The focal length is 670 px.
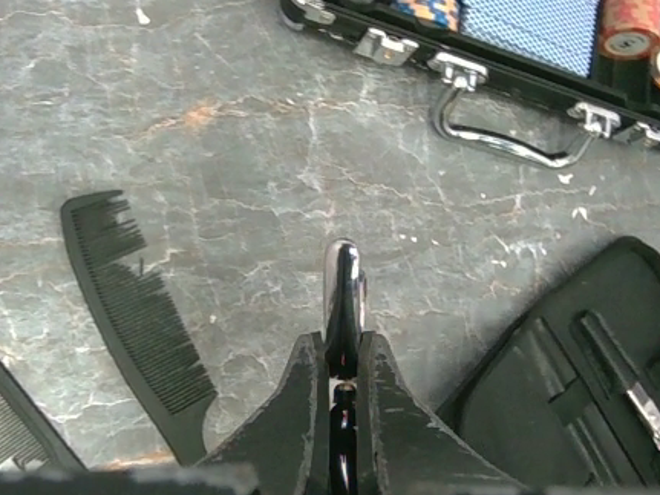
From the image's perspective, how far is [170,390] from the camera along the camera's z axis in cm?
32.0

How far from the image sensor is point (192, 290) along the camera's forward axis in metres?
0.33

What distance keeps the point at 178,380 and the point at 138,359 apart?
0.070 ft

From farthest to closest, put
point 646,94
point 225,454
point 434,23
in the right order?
point 646,94 > point 434,23 > point 225,454

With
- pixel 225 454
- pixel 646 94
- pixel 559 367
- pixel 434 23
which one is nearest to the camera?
pixel 225 454

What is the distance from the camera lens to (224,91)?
0.35 meters

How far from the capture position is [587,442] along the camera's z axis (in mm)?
382

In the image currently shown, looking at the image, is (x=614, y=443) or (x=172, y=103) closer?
(x=172, y=103)

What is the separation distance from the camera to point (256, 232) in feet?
1.14

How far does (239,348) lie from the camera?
0.33 meters

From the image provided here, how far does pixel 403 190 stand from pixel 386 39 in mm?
83

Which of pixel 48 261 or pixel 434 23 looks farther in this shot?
pixel 434 23

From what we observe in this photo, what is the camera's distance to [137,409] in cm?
31.4

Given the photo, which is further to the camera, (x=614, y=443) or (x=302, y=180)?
(x=614, y=443)

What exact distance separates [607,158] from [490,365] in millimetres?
169

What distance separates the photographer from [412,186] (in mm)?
382

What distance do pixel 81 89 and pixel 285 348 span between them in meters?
0.16

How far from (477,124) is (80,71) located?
0.22m

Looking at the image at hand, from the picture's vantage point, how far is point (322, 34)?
1.240 ft

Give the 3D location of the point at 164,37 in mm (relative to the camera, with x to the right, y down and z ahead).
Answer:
(-84, -107, 347)

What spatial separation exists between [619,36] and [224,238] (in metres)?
0.28

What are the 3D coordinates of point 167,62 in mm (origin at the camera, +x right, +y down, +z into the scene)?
(-83, -94, 345)

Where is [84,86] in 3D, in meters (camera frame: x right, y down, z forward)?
(-0.119, -0.078, 0.329)
